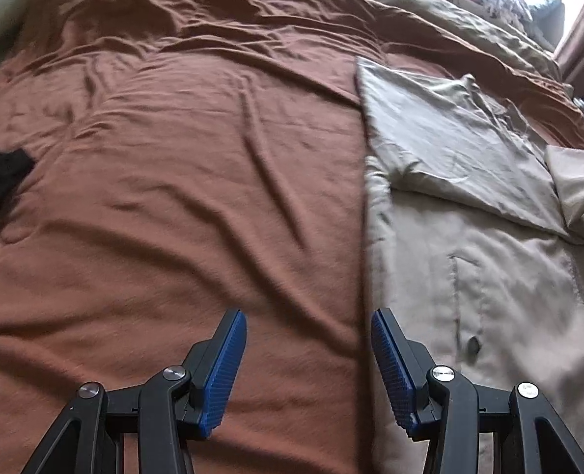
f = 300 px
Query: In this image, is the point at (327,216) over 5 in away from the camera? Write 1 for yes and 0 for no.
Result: 1
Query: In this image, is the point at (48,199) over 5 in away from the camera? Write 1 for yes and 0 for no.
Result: 1
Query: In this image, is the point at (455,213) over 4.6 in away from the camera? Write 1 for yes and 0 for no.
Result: 1
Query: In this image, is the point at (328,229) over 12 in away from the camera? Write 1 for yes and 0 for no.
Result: 0
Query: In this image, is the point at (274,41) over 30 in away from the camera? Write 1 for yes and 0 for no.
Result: 0
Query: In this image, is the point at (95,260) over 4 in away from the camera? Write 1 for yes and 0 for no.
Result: 1
